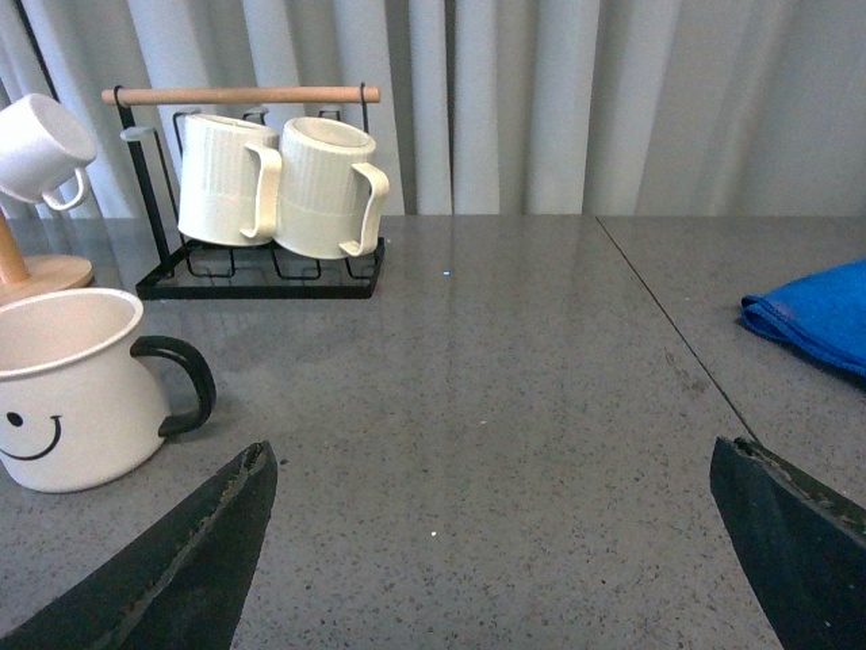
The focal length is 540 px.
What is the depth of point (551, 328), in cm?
46.2
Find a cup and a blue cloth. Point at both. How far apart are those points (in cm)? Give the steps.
Cup: at (85, 416), depth ≈ 27.7 cm
Blue cloth: at (816, 312), depth ≈ 42.5 cm
Offset in the image plane ≈ 48.9 cm
Depth offset = 42.5 − 27.7 = 14.8 cm
Distance = √(offset in the image plane² + depth offset²) = √(48.9² + 14.8²) = 51.1 cm
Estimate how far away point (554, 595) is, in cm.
24.6
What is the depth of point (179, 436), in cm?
34.4
